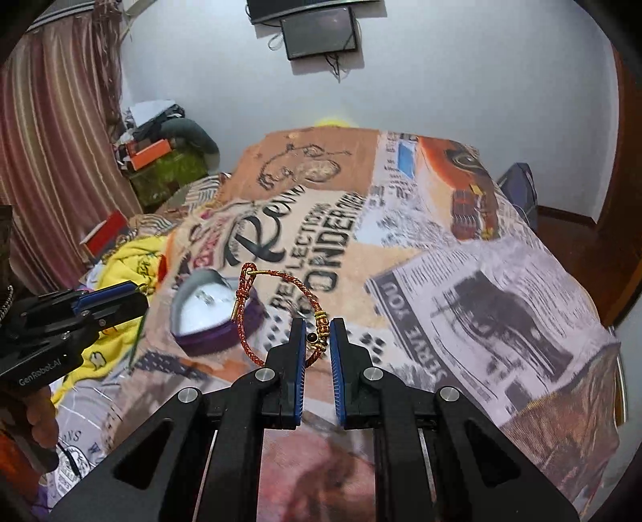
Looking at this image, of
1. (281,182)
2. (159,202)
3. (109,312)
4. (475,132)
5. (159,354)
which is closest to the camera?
(109,312)

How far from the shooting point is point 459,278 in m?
0.256

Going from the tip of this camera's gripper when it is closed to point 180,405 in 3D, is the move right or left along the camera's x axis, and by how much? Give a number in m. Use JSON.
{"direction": "left", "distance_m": 0.042}

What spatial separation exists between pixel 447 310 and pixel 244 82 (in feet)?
5.522

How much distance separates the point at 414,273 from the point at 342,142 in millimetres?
592

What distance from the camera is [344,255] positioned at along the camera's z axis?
0.301 meters

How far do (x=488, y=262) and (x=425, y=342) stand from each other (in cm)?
14.7

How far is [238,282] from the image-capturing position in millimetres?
271

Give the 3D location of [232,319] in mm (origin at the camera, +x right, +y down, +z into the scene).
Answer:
(-77, 51, 225)

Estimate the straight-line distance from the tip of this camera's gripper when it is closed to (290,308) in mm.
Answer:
147

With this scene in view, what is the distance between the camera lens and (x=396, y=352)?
0.221 metres

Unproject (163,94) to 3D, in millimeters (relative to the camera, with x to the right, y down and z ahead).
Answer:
(-1183, -1355, 1340)

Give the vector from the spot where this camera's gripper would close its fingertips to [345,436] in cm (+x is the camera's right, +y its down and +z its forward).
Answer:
(2.5, 10.3, 3.8)

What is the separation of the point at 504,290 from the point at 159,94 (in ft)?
7.549

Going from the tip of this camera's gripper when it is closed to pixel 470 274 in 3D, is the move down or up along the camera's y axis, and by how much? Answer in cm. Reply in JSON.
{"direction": "up", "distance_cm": 2.6}

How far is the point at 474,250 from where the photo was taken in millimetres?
285

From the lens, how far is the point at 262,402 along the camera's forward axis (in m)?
0.069

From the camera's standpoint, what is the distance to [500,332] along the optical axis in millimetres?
182

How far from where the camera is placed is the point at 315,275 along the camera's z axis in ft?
0.967

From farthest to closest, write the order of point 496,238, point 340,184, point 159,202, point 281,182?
point 159,202, point 281,182, point 340,184, point 496,238

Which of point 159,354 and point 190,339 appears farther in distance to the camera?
point 159,354

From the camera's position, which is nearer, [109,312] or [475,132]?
[109,312]

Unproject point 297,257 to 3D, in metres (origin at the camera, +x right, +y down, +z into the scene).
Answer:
(-0.019, -0.010, 0.318)

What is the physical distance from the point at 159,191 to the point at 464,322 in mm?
1822

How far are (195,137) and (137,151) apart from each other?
43.4cm

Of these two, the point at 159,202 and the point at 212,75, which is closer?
the point at 212,75

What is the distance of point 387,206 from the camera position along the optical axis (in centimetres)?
44.8
